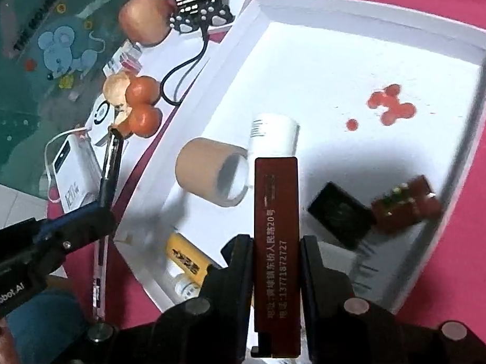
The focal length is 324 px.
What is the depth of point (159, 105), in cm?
39.7
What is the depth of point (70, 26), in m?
0.403
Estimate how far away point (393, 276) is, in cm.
20.3
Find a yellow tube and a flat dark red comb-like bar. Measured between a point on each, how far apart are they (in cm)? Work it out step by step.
Yellow tube: pixel (190, 259), depth ≈ 27.4 cm
Flat dark red comb-like bar: pixel (274, 225), depth ≈ 10.8 cm
Difference in the image plane ≈ 10.2 cm
Depth difference = 27.4 − 10.8 = 16.6 cm
Distance = √(difference in the image plane² + depth difference²) = √(10.2² + 16.6²) = 19.5 cm
